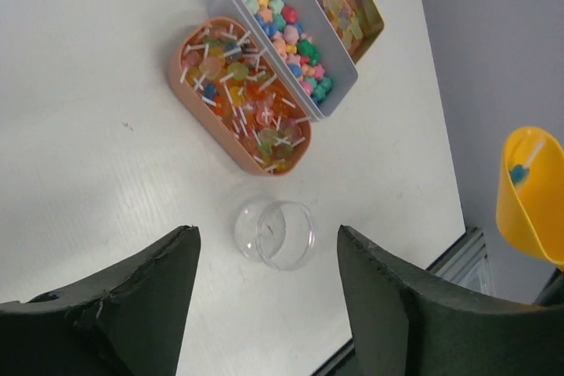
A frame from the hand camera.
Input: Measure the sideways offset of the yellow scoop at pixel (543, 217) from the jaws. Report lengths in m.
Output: 0.203 m right
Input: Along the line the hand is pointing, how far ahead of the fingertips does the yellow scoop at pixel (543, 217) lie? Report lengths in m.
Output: 0.064 m
